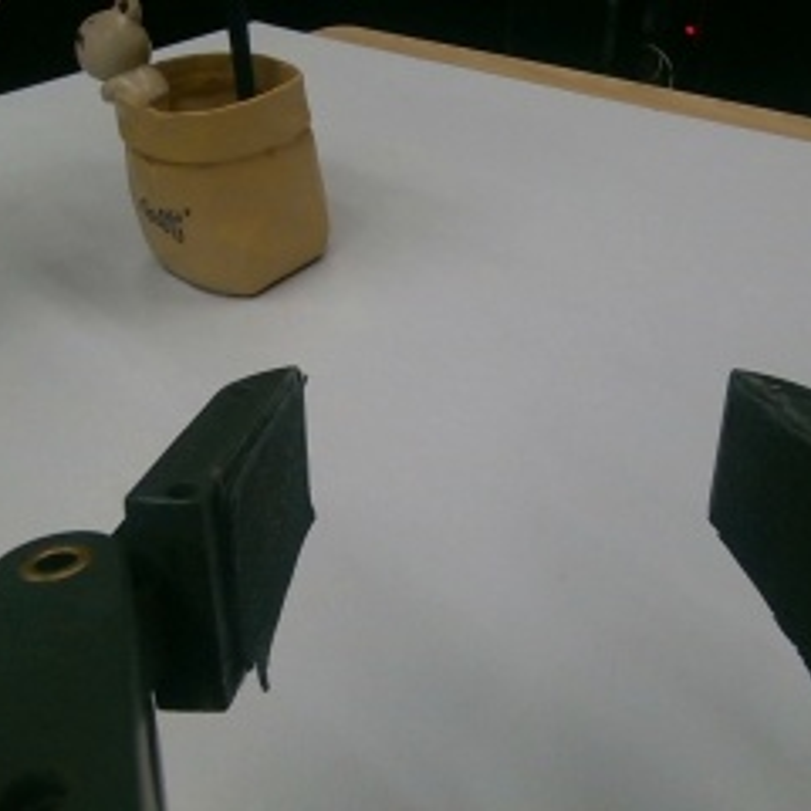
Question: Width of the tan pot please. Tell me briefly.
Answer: Roughly 0.073 meters.

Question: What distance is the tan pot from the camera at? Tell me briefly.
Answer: Its depth is about 0.272 meters.

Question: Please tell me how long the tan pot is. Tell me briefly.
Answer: About 0.104 meters, I think.

